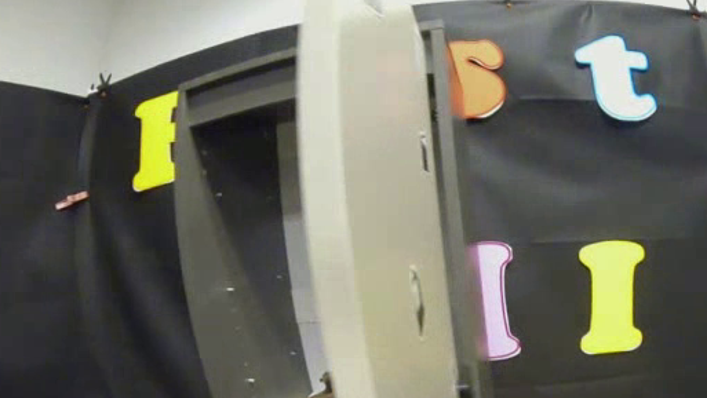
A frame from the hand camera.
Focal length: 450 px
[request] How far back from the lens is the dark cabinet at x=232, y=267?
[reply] 69.2 cm
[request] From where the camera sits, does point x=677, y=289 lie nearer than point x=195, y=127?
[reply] no
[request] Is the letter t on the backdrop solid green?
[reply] No, the letter t is white with a blue edge.
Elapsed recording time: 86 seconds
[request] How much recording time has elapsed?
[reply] 86 seconds
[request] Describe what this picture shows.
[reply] A pale upright panel and a dark rectangular frame stand in front of a black backdrop decorated with colourful cut-out letters.
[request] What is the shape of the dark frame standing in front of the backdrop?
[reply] It is a tall rectangle.
